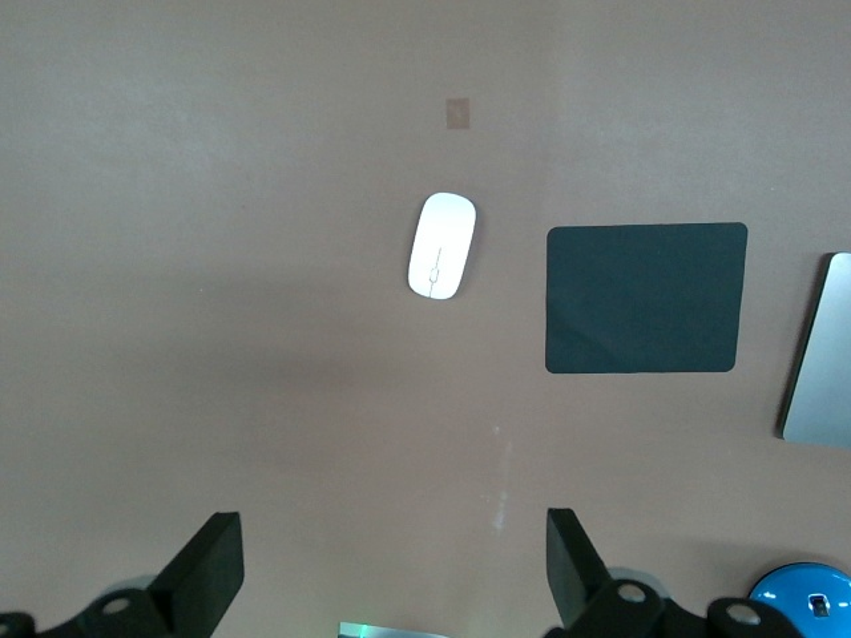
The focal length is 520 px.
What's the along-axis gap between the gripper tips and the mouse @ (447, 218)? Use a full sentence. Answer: Only counting the approach direction, the mouse @ (447, 218) is forward of the fingertip plane by 39.4 cm.
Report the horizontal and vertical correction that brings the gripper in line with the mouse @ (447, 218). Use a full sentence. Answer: Centering the claw on the mouse @ (447, 218) means moving it 2.8 cm to the right and 14.0 cm up.
